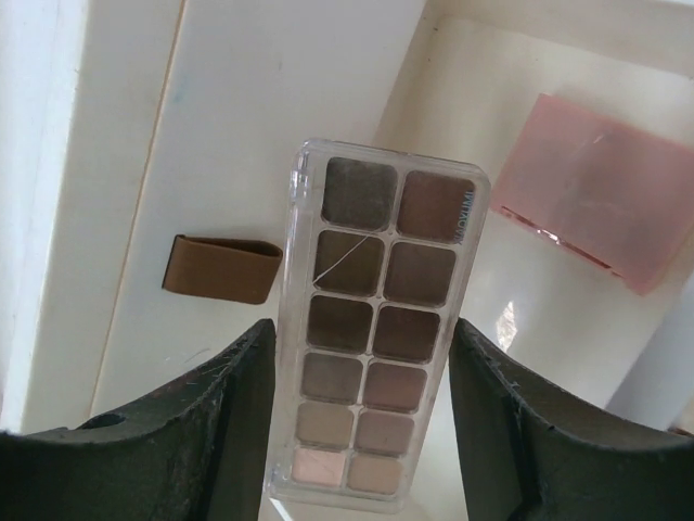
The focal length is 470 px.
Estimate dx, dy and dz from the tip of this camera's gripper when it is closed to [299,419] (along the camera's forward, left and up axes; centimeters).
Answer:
(0.7, 2.2, -3.1)

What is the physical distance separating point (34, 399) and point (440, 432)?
167 mm

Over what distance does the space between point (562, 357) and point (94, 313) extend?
171 millimetres

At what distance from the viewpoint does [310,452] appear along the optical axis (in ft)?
0.527

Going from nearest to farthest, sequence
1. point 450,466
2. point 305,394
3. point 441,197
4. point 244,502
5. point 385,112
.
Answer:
point 244,502, point 441,197, point 305,394, point 385,112, point 450,466

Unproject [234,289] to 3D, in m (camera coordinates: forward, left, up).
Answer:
(0.164, 0.038, -0.010)

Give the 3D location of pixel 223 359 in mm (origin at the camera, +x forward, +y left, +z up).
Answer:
(108, 28, -23)

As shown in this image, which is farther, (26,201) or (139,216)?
(26,201)

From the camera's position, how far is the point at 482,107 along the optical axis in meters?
0.211

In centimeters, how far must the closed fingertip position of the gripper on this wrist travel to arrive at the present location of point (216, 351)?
6.9

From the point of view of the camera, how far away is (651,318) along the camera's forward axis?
0.163 m

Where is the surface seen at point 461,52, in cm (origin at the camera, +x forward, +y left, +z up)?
(22.0, -5.5, 9.9)

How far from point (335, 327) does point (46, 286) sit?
80 millimetres

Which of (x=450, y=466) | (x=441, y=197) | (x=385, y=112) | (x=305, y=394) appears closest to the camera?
(x=441, y=197)

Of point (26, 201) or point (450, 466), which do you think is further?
point (450, 466)

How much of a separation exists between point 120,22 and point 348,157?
0.060 meters

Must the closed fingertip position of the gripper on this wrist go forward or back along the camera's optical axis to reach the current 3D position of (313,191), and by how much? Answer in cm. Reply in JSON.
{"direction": "back", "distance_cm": 2.4}

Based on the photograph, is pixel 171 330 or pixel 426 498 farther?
pixel 426 498

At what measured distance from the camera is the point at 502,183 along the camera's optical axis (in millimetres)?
194

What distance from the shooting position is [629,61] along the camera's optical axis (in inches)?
6.50

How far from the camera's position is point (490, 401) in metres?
0.094

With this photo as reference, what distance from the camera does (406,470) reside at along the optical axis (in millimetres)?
160

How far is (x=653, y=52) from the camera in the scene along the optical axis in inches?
5.74

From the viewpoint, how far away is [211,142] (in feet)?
0.454

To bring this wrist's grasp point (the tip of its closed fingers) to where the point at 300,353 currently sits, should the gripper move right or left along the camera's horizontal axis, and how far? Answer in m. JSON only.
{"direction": "left", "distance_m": 0.020}

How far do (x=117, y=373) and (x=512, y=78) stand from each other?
0.194 m

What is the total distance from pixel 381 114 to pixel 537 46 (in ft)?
0.264
